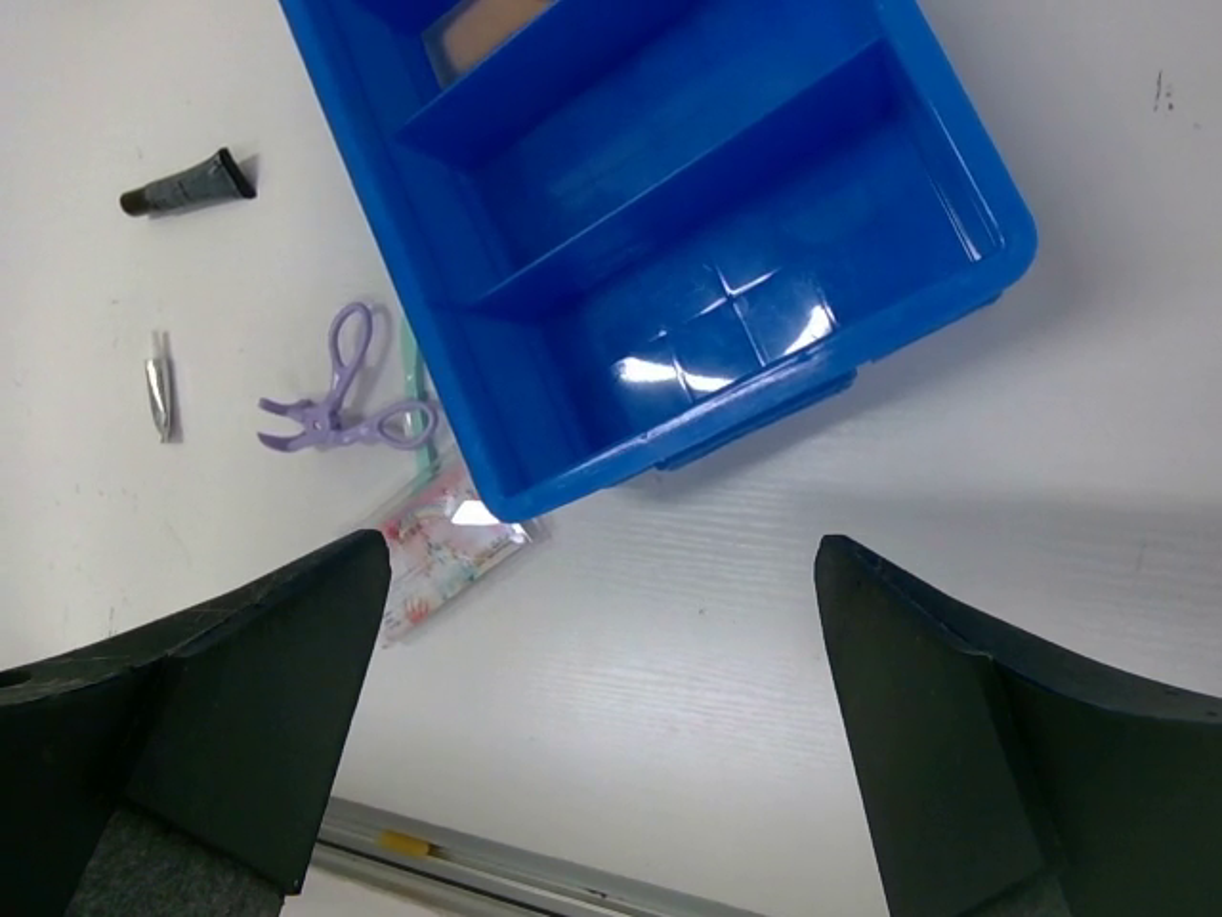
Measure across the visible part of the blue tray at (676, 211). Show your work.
Actual size ≈ 20.1 cm
Opposite edges: (389, 270), (938, 47)
Size in pixels = sqrt((938 - 389)^2 + (270 - 47)^2) = 593 px
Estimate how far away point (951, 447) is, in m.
0.290
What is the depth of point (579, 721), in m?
0.366
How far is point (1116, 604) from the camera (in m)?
0.271
